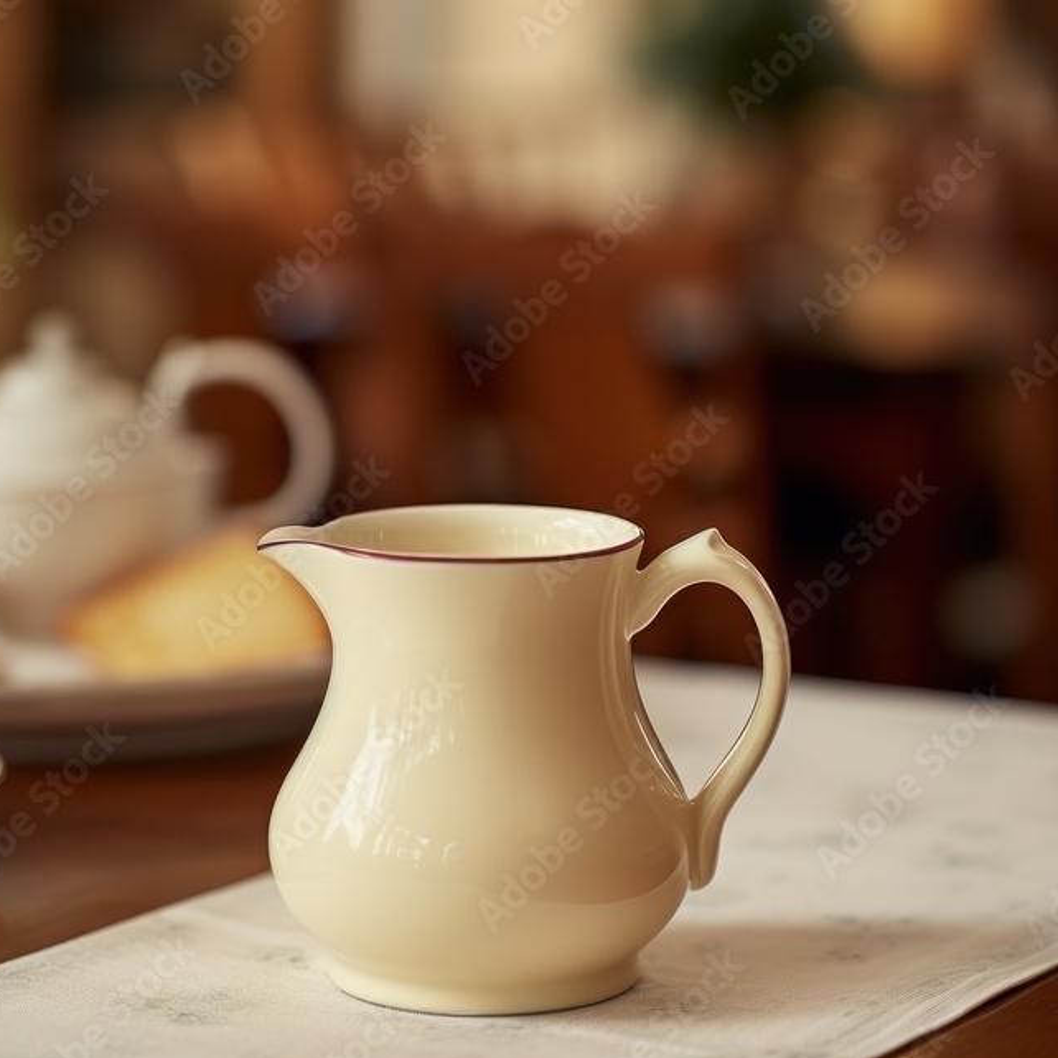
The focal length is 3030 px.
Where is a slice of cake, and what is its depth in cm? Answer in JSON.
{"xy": [198, 613], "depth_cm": 127.9}
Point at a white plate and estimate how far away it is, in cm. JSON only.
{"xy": [129, 711], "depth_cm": 118.2}
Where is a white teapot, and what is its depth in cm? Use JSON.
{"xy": [68, 465], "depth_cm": 133.6}
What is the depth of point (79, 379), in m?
1.375
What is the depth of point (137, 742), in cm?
119.9
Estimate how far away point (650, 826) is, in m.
0.933
